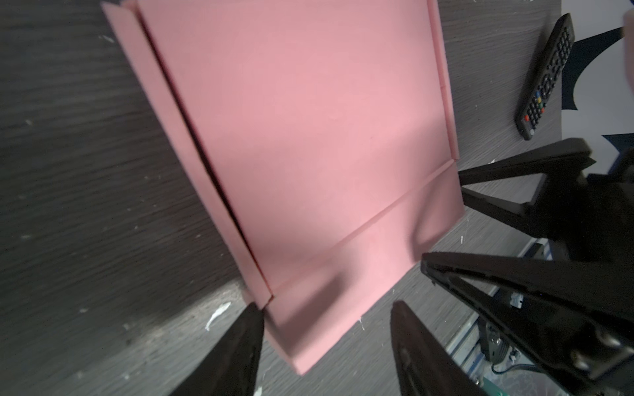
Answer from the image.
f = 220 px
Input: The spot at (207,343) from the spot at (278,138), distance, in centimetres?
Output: That's roughly 11.0 centimetres.
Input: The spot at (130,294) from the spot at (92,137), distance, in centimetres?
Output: That's roughly 6.5 centimetres.
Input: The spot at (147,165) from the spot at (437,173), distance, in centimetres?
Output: That's roughly 15.7 centimetres.
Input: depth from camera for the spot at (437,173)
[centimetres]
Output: About 14.2 centimetres.
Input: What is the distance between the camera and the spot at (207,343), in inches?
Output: 4.6 inches or so.
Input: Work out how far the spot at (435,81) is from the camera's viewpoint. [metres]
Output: I'd say 0.136 metres.
